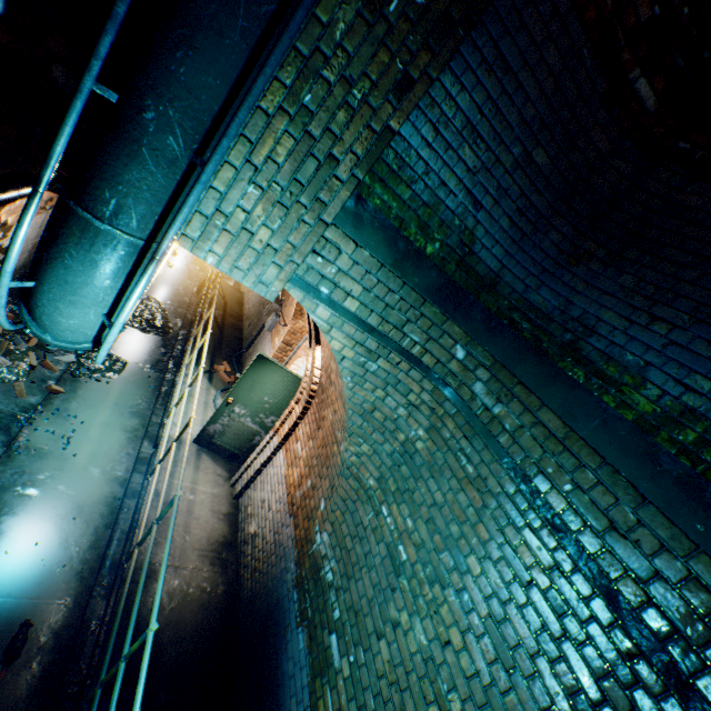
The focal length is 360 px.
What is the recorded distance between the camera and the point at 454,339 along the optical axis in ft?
10.6

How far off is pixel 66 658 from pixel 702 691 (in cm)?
564

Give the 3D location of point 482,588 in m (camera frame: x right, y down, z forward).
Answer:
(0.87, 1.60, 2.44)

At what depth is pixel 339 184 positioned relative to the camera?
7.59 ft

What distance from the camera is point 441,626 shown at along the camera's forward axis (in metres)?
2.53

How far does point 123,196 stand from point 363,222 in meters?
1.49

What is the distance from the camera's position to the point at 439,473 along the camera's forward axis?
3.12 m

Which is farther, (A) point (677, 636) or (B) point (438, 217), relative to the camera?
(B) point (438, 217)

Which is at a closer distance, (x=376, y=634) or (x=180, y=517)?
(x=376, y=634)

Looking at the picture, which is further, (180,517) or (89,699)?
(180,517)

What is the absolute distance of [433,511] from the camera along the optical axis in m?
3.00

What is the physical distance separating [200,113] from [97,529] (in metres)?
5.87

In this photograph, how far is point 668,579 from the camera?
180cm

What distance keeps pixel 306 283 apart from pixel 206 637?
425cm

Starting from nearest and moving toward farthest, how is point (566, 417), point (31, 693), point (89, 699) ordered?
point (566, 417) → point (89, 699) → point (31, 693)

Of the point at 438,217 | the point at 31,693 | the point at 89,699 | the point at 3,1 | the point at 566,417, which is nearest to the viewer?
the point at 3,1

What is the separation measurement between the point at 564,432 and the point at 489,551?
3.26ft

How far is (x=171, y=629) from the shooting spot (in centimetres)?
393

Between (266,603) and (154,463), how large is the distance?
105 inches

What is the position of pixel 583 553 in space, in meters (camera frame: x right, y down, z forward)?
(1.34, 1.17, 2.09)

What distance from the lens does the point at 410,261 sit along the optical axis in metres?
2.83

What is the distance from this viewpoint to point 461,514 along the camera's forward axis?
9.18 feet

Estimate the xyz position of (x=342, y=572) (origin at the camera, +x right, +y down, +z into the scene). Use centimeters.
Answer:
(-12, 211, 346)
